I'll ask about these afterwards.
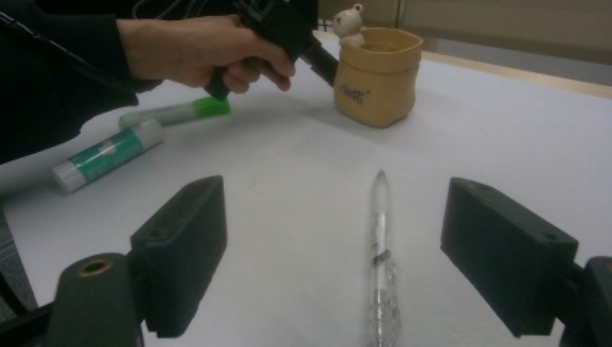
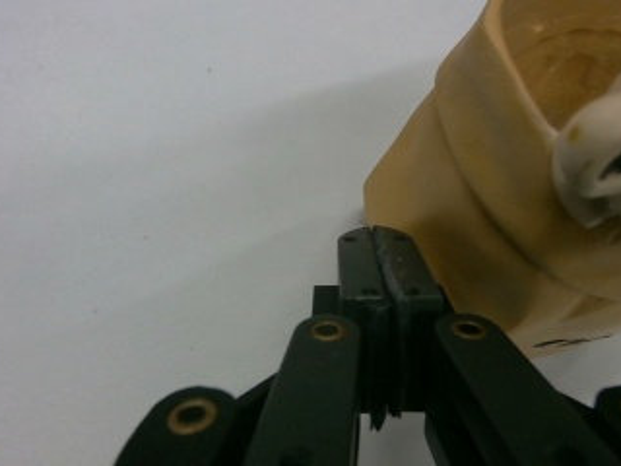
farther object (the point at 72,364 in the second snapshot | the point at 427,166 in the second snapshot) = The point at 72,364 in the second snapshot
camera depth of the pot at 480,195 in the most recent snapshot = 71 mm
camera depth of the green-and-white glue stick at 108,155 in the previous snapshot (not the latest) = 278 mm
